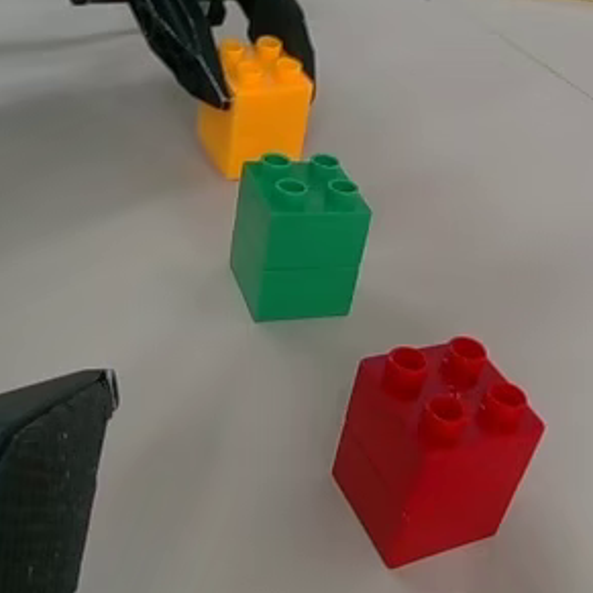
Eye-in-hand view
Input: I want to know how far the green cube at pixel (x=302, y=214) is from the camera.
A) 36.6 cm
B) 96.8 cm
C) 22.5 cm
D) 59.6 cm
Output: C) 22.5 cm
Input: For a two-finger grasp, how wide is the red cube at pixel (x=439, y=435)?
A) 2.7 cm
B) 5.0 cm
Output: B) 5.0 cm
